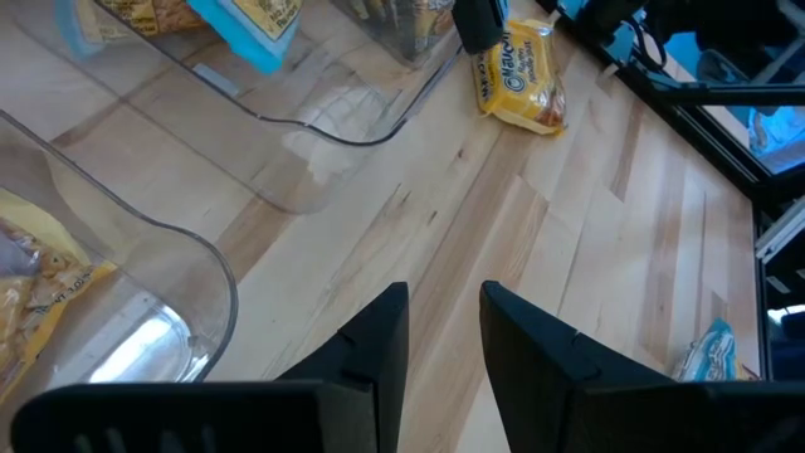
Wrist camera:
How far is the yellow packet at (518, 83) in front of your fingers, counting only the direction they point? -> About 32.4 centimeters along the axis.
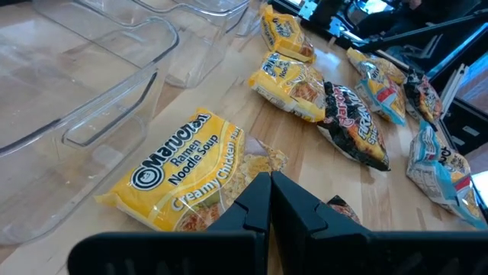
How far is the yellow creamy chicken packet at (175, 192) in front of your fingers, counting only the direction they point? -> About 6.2 centimeters along the axis.
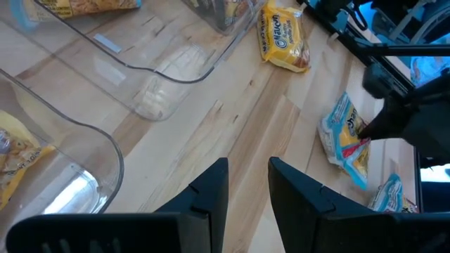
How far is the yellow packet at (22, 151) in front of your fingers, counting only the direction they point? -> About 7.0 centimeters along the axis.
